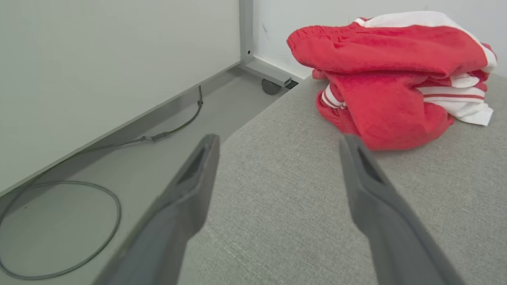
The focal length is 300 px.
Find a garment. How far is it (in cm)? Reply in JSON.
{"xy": [405, 65], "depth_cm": 27.6}
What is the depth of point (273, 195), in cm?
28.7
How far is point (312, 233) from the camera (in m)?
0.259
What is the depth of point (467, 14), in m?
0.596
